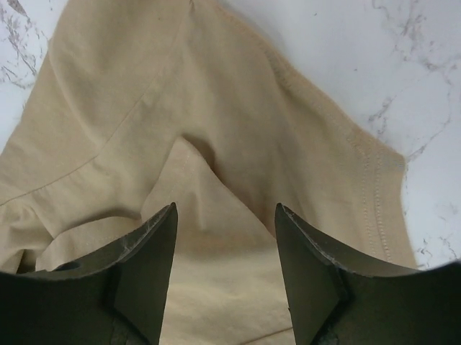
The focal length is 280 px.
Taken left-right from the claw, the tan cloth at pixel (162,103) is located 4.1 cm left.
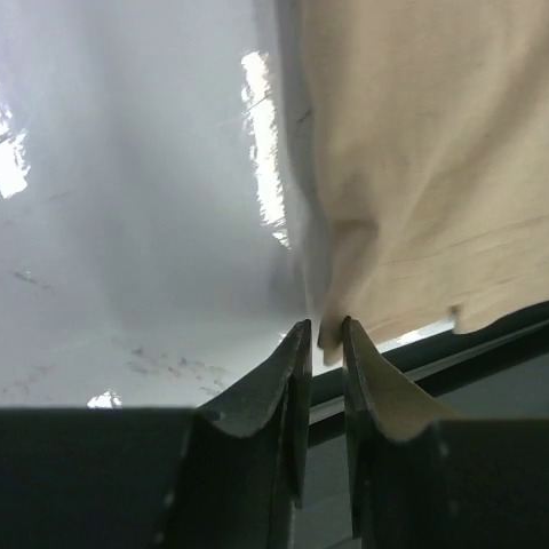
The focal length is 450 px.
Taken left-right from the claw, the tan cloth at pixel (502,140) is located 6.0 cm right.
